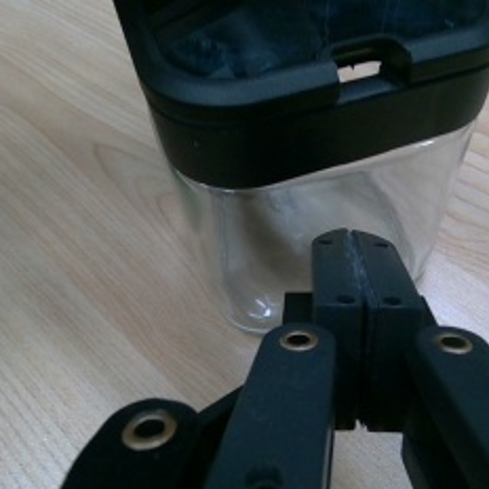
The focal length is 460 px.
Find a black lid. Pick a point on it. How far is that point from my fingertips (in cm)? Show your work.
Where the fingertips would meet: at (347, 287), depth ≈ 11.2 cm
Black lid: at (260, 119), depth ≈ 7.5 cm
Ahead = object depth − fingertip depth = 7.5 − 11.2 = -3.7 cm
Right of the fingertips ≈ -1.7 cm
Down from the fingertips ≈ -3.1 cm
Straight-line distance = √(ahead² + right² + down²) = √((-3.7)² + (-1.7)² + (-3.1)²) = 5.1 cm
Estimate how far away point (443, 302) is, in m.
0.147
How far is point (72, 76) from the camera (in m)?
0.227
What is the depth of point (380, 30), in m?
0.082
